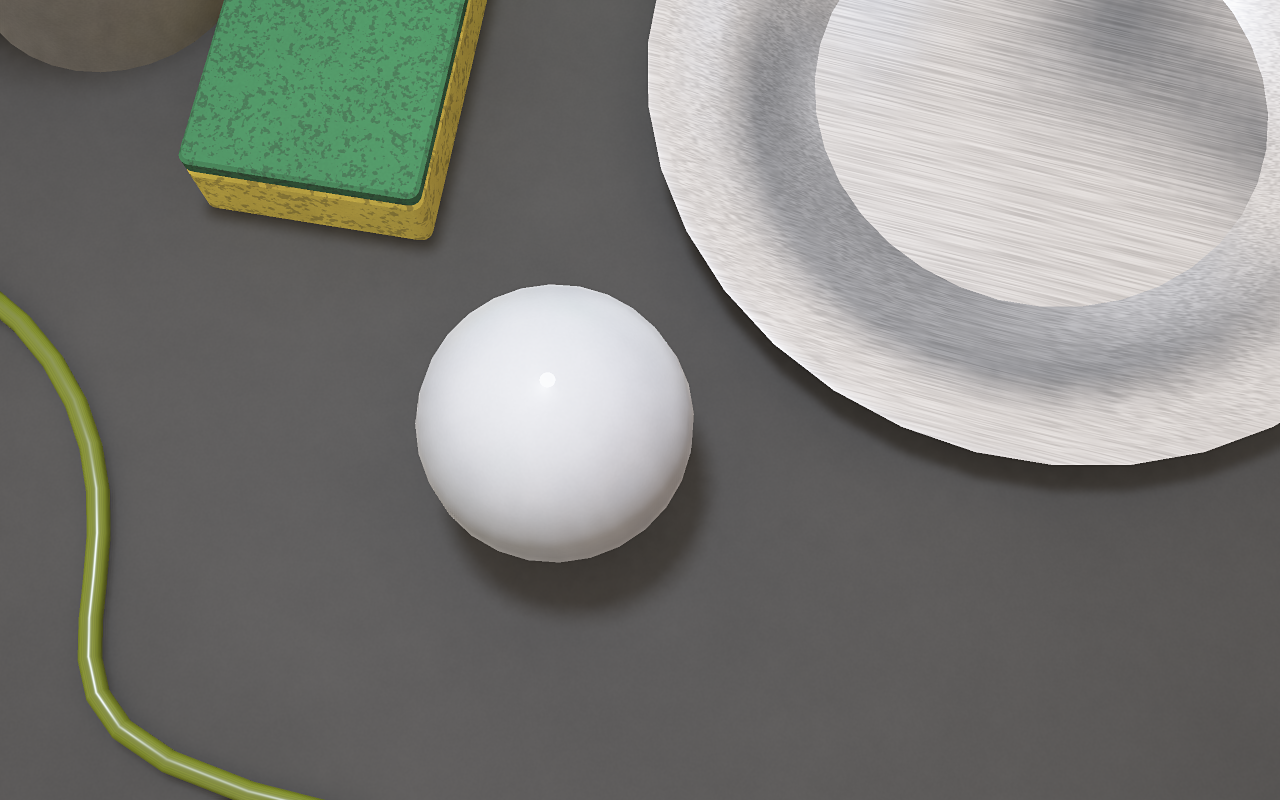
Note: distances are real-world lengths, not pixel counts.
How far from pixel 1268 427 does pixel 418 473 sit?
21.9cm

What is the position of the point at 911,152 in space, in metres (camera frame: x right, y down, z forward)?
(0.076, -0.069, 0.401)

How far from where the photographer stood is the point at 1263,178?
1.308 ft

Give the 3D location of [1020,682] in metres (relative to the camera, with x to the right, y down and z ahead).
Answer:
(0.096, 0.071, 0.361)

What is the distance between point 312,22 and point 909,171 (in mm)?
168

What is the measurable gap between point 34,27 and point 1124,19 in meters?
0.306

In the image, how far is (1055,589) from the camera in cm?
36.8

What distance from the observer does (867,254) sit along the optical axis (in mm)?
389

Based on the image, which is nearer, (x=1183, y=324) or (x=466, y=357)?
(x=466, y=357)

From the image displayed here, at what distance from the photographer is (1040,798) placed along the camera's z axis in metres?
0.353

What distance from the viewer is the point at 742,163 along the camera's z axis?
1.284 feet

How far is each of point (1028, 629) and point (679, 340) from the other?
0.118 meters

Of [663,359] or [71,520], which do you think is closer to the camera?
[663,359]

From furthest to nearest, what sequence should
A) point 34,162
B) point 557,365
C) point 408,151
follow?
point 34,162 > point 408,151 > point 557,365

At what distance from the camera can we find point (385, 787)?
13.90 inches

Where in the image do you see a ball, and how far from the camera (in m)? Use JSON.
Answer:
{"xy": [554, 423], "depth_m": 0.313}

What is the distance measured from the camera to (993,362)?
1.231 ft

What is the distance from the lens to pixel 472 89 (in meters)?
0.411
